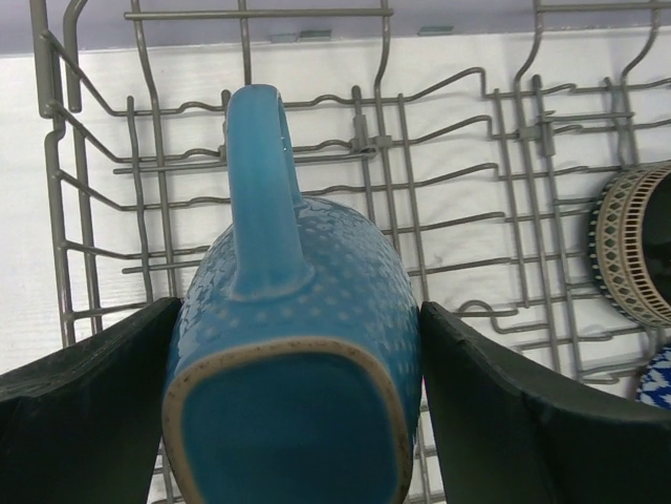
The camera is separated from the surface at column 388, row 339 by 10.0 cm.
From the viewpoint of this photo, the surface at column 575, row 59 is 33.0 cm away.
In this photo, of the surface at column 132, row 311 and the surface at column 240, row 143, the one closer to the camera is the surface at column 240, row 143.
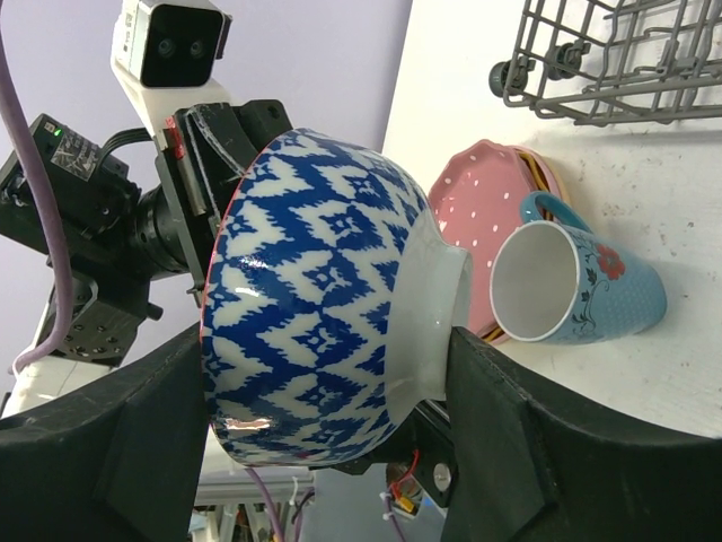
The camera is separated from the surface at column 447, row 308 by 13.6 cm.
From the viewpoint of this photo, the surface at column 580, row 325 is 31.3 cm away.
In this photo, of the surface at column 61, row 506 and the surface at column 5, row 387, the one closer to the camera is the surface at column 61, row 506.
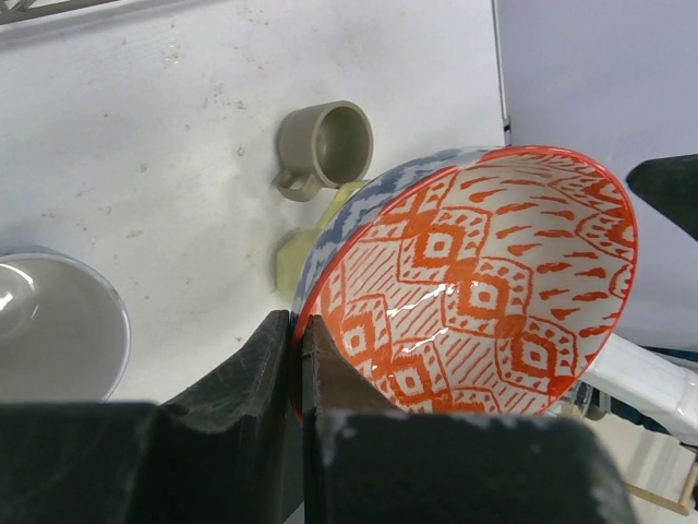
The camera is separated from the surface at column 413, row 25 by 48.3 cm.
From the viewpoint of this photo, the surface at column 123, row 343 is 21.2 cm away.
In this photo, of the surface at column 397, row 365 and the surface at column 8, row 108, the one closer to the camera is the surface at column 397, row 365.
